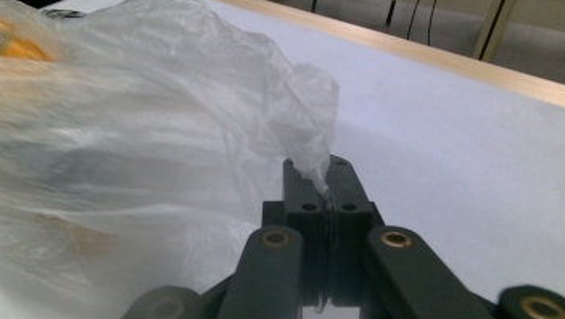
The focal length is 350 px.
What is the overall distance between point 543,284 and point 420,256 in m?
0.19

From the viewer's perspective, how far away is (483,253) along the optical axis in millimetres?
216

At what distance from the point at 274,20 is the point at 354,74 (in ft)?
0.52

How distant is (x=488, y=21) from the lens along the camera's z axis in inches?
51.08

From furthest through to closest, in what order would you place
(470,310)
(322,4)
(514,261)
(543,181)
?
(322,4)
(543,181)
(514,261)
(470,310)

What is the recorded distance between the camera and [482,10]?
1287mm

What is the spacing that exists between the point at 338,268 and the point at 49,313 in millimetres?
211

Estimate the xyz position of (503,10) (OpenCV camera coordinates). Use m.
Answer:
(0.790, -0.534, 1.246)

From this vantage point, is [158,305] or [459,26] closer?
[158,305]

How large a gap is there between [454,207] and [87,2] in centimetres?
57.7

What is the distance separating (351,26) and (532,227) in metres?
0.33

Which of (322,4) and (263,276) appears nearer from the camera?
(263,276)

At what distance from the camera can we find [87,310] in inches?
8.12

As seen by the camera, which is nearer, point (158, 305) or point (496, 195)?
point (158, 305)

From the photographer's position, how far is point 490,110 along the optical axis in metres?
0.30

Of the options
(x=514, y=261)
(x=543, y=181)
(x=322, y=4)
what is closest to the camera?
(x=514, y=261)

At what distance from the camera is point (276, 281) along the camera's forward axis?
59 mm

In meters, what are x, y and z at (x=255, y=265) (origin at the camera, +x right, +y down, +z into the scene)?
(-0.005, 0.019, 0.063)

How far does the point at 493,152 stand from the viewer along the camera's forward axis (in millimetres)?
271

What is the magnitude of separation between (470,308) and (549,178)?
259 millimetres

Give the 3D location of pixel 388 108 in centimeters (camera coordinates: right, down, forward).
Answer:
(9.5, -4.6, 31.5)

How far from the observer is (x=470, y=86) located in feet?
1.08

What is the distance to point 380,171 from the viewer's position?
267 mm
